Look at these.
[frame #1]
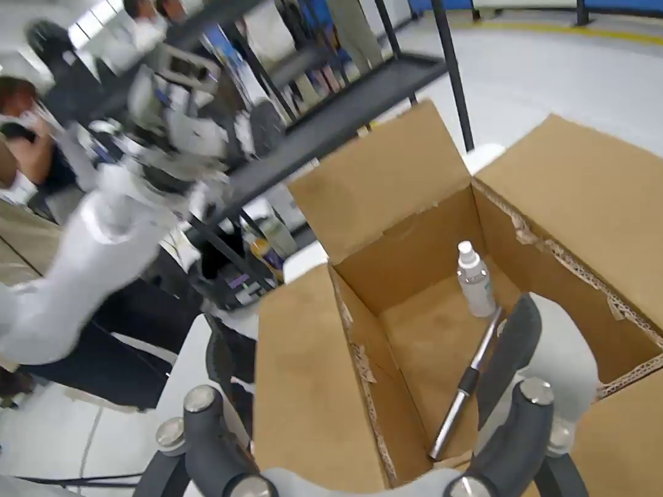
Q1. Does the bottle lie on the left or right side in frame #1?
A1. right

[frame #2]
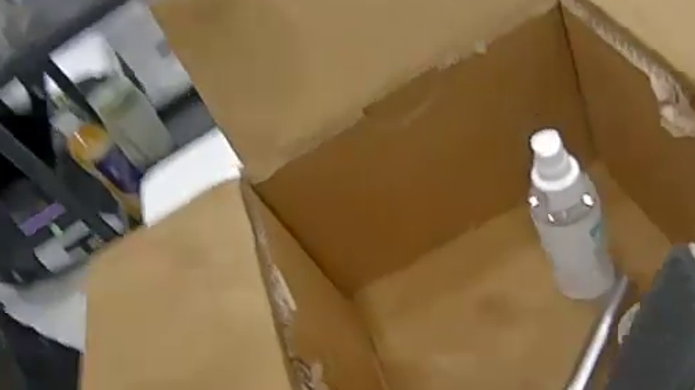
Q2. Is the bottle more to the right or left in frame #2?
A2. right

